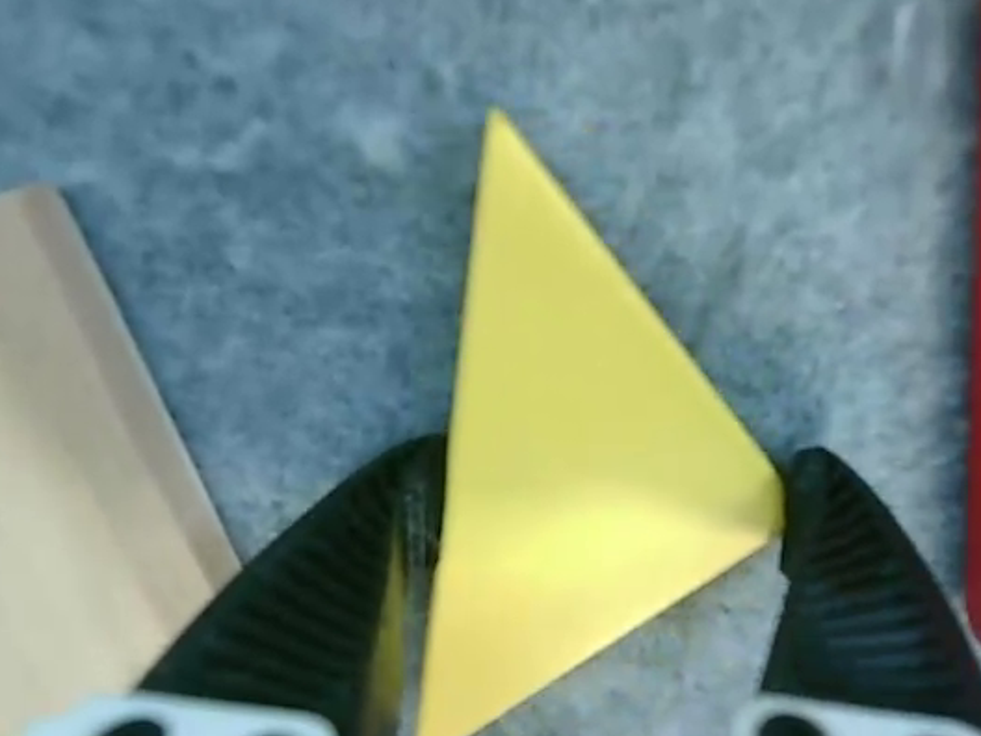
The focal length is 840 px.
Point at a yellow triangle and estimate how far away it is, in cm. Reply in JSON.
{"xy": [610, 487], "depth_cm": 11.1}
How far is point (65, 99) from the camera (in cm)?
10.4
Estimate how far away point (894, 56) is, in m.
0.10
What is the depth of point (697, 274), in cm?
11.0
